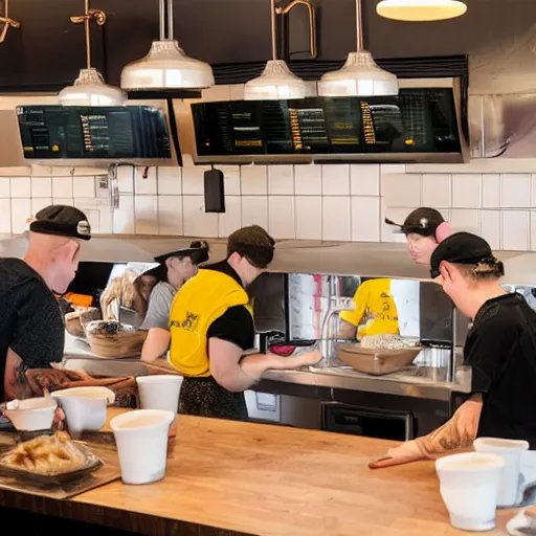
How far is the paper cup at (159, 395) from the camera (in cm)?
336.9
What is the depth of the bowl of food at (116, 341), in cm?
611.7
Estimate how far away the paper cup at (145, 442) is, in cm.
289.5
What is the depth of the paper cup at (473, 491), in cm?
247.9
